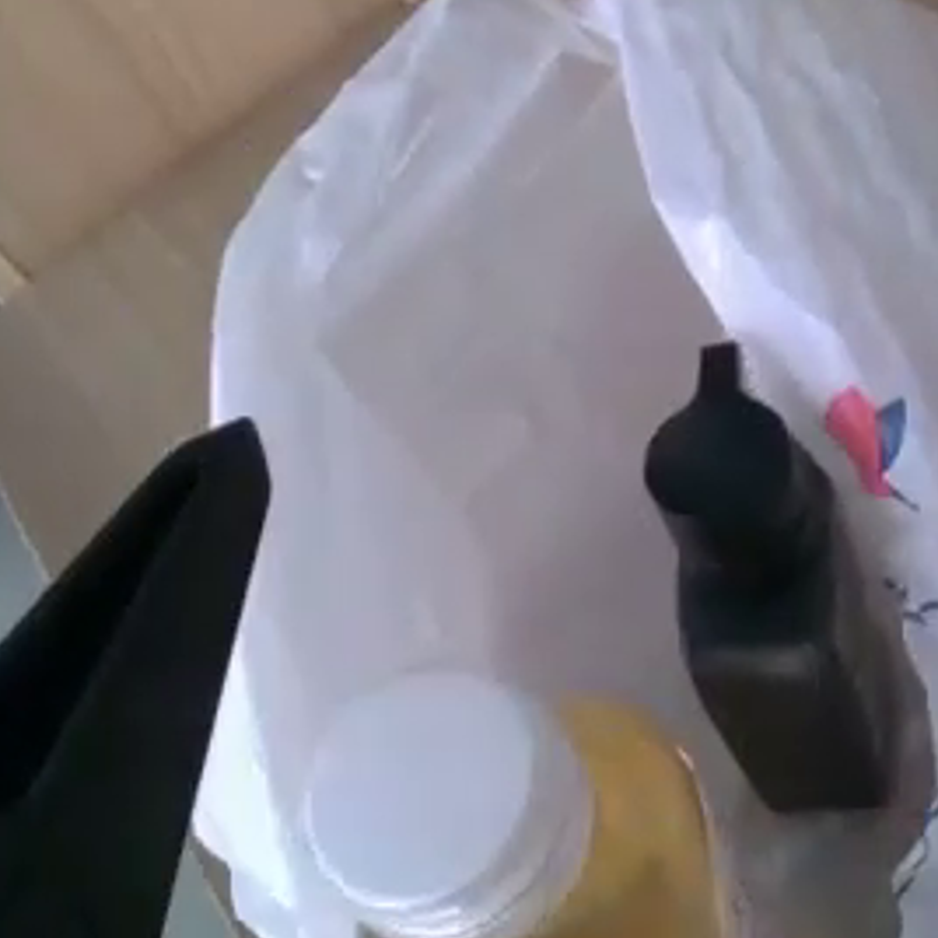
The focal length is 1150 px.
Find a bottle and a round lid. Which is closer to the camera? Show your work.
Bottle: pixel (789, 666), depth ≈ 24.1 cm
Round lid: pixel (449, 789), depth ≈ 16.0 cm
Comparison: 16.0 < 24.1
Answer: round lid
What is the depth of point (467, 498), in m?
0.360
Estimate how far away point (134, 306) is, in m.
0.600
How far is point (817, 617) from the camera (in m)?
0.238
